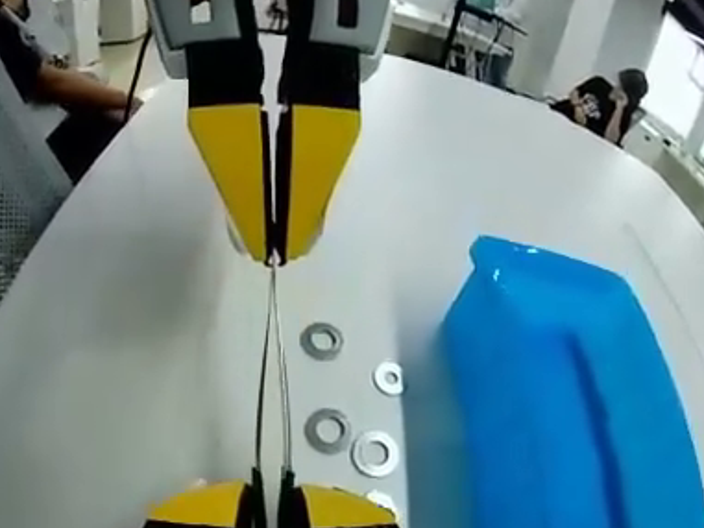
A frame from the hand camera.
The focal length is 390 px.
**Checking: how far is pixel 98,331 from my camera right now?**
5.8 inches

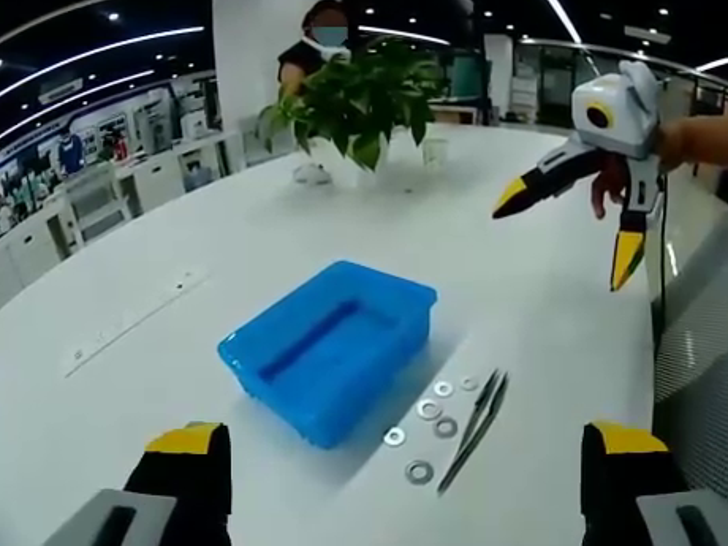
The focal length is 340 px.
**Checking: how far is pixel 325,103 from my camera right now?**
23.4 inches

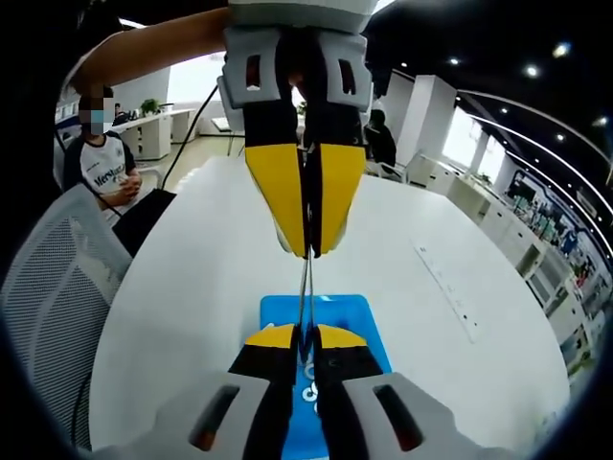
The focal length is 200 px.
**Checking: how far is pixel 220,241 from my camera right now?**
12.9 inches

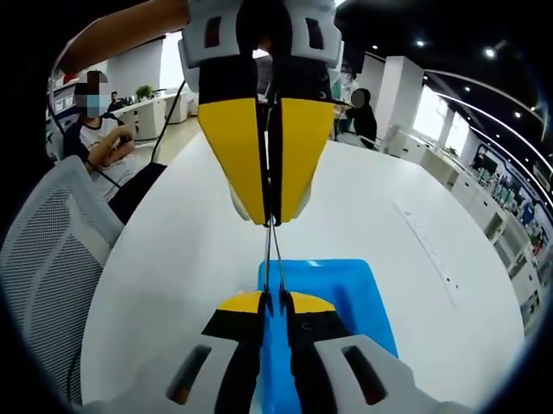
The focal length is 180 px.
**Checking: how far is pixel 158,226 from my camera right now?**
9.6 inches

